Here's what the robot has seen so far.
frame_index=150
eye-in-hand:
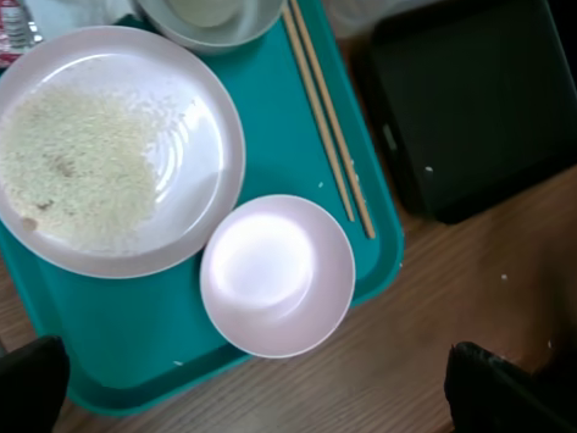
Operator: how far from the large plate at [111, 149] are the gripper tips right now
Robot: 248 mm, roughly.
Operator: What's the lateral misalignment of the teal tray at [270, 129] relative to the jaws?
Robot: Around 10 mm to the right.
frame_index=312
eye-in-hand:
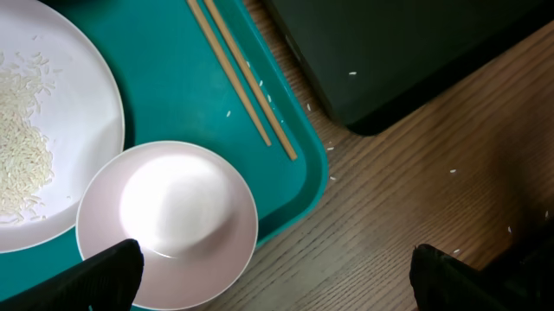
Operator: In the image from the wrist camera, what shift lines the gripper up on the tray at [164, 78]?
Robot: 91 mm to the left and 29 mm up in the end effector's frame.
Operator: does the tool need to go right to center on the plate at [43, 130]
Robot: Nope.
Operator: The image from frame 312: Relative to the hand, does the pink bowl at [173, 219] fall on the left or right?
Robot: I'd say left.
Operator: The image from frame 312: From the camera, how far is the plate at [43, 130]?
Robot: Roughly 212 mm.
